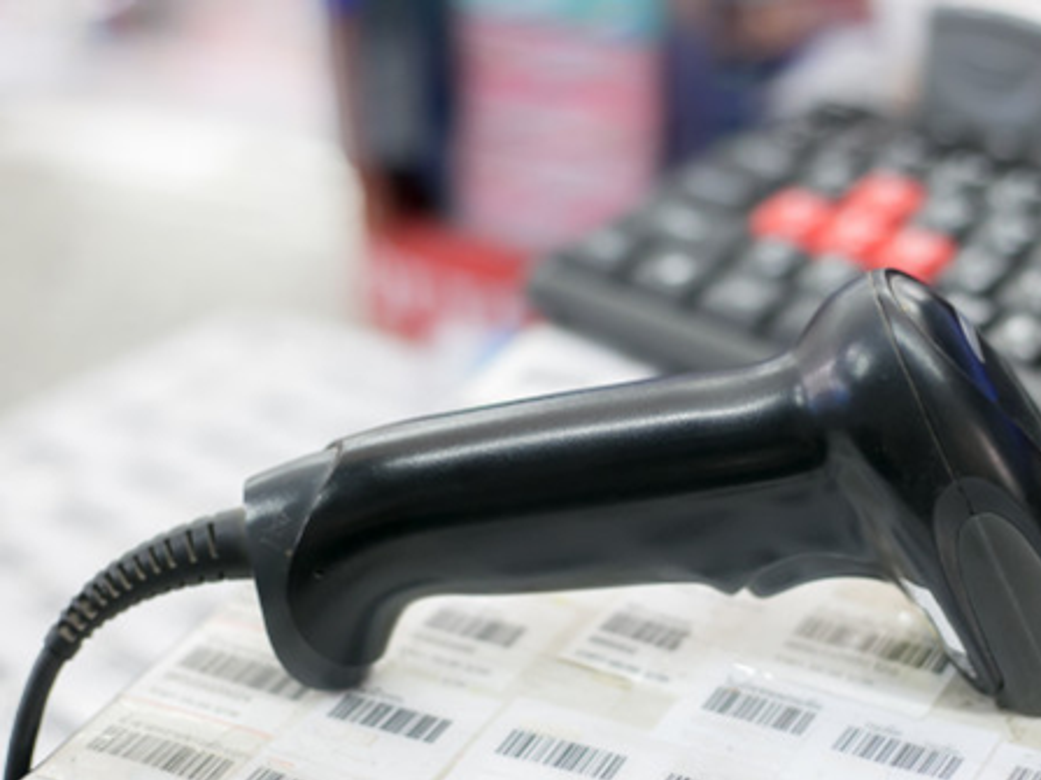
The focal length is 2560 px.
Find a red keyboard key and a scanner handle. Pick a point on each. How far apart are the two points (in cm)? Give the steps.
Red keyboard key: pixel (916, 252), depth ≈ 58.7 cm
Scanner handle: pixel (546, 506), depth ≈ 46.2 cm
Gap across the image ≈ 9.5 cm
Depth gap = 58.7 − 46.2 = 12.5 cm
Straight-line distance = √(gap across the image² + depth gap²) = √(9.5² + 12.5²) = 15.7 cm
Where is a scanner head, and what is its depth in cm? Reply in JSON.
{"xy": [967, 494], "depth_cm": 44.9}
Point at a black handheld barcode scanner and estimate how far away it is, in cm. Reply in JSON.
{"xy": [720, 504], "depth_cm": 46.2}
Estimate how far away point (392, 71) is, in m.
0.78
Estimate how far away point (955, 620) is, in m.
0.46
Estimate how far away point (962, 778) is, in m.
0.46
